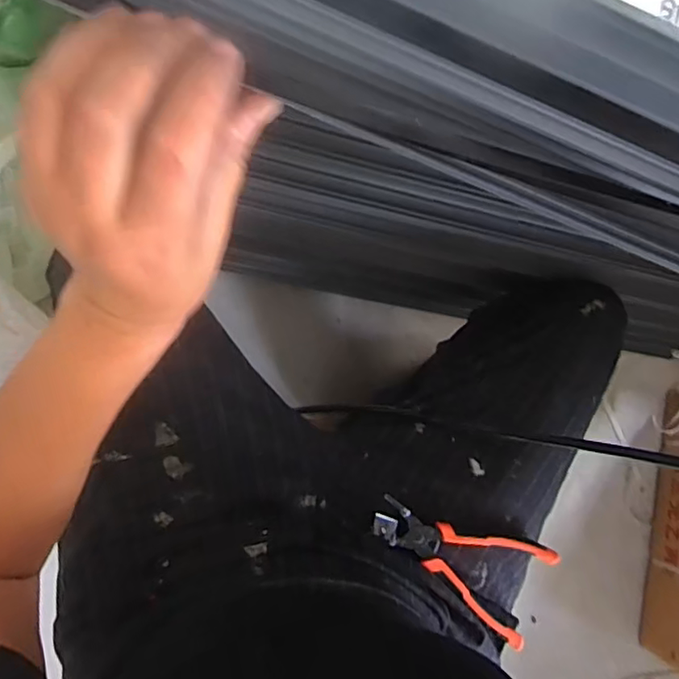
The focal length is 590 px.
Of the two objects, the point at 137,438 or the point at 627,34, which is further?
the point at 137,438

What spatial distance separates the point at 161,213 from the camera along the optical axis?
0.206 meters

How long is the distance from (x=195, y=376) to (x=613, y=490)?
0.854 meters

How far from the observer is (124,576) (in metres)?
0.464

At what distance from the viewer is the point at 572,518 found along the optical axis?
1073 millimetres

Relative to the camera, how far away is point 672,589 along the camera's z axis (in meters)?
0.994

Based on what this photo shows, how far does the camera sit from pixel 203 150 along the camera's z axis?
0.198 metres

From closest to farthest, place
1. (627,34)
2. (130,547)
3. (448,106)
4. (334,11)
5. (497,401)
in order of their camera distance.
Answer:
(627,34)
(334,11)
(448,106)
(130,547)
(497,401)

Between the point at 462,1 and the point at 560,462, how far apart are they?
0.463 meters

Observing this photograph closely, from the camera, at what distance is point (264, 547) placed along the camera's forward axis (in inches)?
18.78

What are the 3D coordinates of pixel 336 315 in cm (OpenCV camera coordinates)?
(-0.5, -4.1, 101.1)

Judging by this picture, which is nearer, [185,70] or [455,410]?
[185,70]

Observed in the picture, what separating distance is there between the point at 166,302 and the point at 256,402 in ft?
1.034

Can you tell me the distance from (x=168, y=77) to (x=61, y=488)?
0.774ft

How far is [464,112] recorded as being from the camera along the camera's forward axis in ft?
0.768

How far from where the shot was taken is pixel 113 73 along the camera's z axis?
0.189 metres

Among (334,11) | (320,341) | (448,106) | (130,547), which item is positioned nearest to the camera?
(334,11)

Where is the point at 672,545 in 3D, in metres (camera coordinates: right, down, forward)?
(0.578, 0.358, 1.019)

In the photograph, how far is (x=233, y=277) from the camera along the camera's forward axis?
3.147ft

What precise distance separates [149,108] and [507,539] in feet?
1.565

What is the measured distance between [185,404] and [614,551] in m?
0.897

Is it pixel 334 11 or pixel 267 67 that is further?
pixel 267 67

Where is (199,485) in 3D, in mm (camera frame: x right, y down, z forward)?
(-124, 129, 519)
